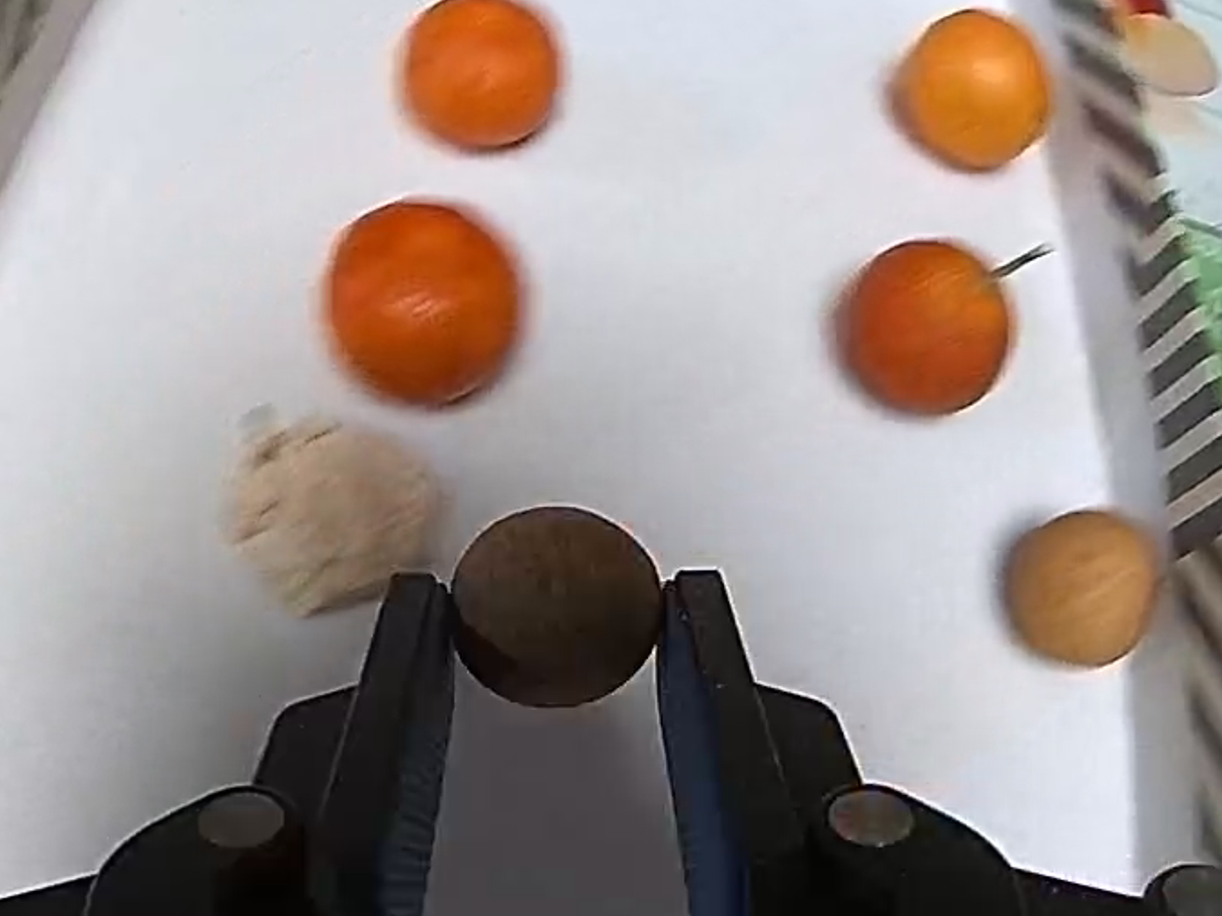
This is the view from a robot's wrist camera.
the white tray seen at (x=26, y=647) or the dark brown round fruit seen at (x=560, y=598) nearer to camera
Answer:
The dark brown round fruit.
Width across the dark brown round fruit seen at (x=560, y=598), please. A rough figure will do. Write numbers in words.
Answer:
Two centimetres.
